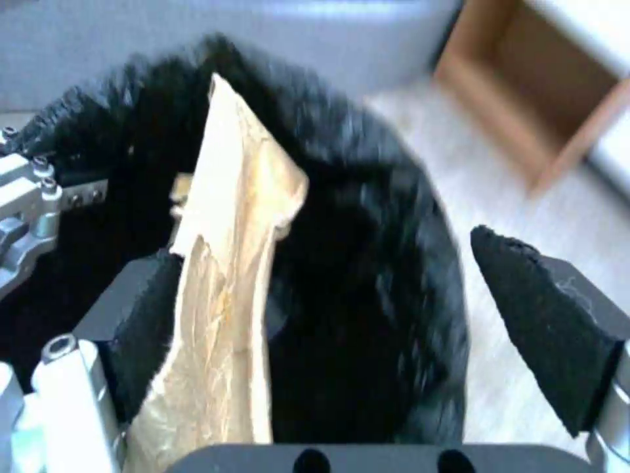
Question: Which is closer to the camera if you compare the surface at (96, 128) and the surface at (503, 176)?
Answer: the surface at (96, 128)

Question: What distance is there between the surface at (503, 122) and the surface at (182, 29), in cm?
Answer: roughly 80.1 centimeters

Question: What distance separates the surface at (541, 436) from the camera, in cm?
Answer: roughly 50.1 centimeters

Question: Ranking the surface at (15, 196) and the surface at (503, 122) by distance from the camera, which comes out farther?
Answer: the surface at (503, 122)

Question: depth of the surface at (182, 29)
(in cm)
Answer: roughly 53.8 centimeters

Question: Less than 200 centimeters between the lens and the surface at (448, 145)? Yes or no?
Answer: yes

